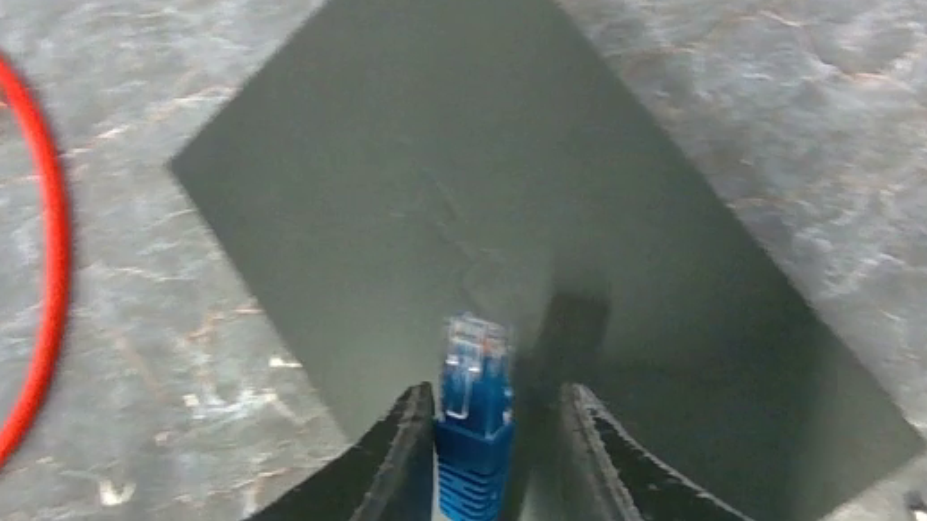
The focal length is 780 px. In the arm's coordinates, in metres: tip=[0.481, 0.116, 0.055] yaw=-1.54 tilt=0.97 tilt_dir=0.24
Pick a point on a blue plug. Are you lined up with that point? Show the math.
Blue plug: pixel (476, 400)
Going straight down, the gripper lands at: (498, 401)
Error right in the image ≈ -0.001 m
Error up in the image ≈ 0.001 m
Image right, in the arm's axes = (cos(yaw), sin(yaw)) = (cos(-1.54), sin(-1.54)) = (0.031, -1.000)
Image up, in the arm's axes = (-sin(yaw), cos(yaw)) = (1.000, 0.031)
Move = error right × image right + error up × image up = -0.001 × (0.031, -1.000) + 0.001 × (1.000, 0.031) = (0.001, 0.001) m
Goal = tip + move = (0.481, 0.116) + (0.001, 0.001) = (0.482, 0.117) m
Length of the move = √(0.001² + 0.001²) = 0.001 m
Lined up (within 0.02 m)? 0.001 < 0.02, so yes
